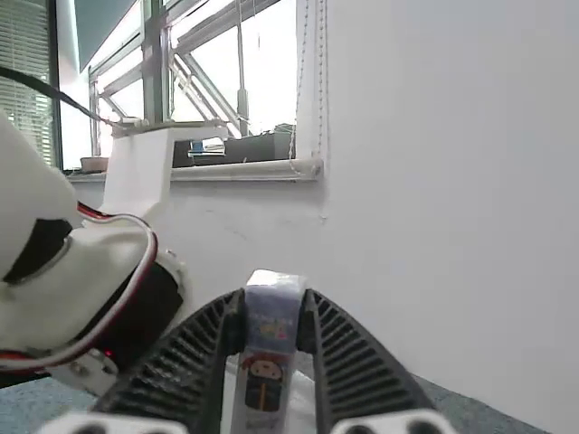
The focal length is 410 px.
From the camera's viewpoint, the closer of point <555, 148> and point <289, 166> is point <555, 148>.
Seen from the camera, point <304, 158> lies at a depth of 23.4 in.
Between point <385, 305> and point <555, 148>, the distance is 10.4 in.
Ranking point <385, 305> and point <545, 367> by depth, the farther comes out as point <385, 305>.
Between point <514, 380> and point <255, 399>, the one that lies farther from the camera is point <514, 380>.
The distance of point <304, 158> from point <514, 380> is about 14.7 in.
